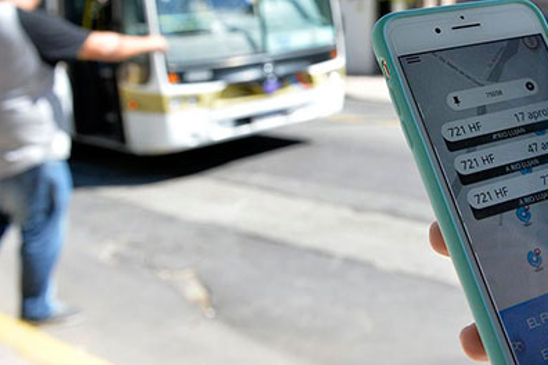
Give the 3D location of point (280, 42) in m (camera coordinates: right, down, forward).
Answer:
(0.06, -1.43, 8.22)

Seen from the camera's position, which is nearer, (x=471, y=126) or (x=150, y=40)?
(x=471, y=126)

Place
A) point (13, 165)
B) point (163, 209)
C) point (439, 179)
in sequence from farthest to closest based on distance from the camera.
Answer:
point (163, 209)
point (13, 165)
point (439, 179)

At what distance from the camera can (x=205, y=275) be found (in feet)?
17.5

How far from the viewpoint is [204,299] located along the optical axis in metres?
4.95

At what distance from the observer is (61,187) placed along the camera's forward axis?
14.5ft

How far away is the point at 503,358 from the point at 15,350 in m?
3.18

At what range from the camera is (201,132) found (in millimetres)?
7755

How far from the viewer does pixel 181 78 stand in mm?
7582

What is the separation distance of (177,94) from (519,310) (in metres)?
6.43

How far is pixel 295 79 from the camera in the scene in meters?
8.43

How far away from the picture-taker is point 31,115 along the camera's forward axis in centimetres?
430

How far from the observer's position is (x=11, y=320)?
14.6ft

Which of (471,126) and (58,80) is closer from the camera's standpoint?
(471,126)

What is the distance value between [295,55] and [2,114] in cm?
446

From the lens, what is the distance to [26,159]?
169 inches

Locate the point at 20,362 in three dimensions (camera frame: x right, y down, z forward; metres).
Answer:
(-1.16, 0.83, 3.88)

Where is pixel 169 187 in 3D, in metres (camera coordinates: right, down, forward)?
(-0.98, 0.04, 7.76)

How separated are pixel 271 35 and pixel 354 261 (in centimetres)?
341

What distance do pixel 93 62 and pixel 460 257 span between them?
7.49 metres

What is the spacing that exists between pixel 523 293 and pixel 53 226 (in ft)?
11.4

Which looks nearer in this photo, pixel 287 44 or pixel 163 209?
pixel 163 209

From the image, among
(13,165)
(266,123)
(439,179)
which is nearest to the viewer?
(439,179)
